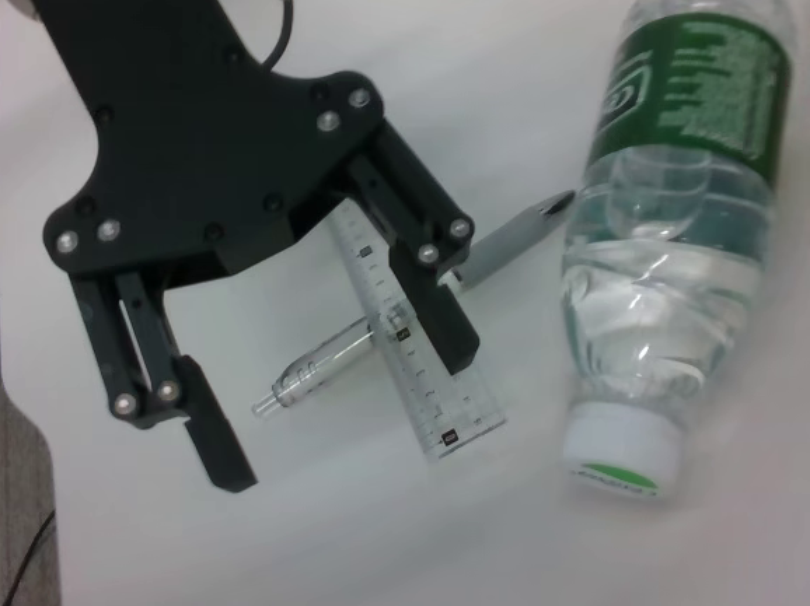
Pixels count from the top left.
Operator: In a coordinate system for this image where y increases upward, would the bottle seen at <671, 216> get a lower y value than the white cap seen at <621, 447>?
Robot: no
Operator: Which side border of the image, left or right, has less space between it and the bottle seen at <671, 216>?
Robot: right
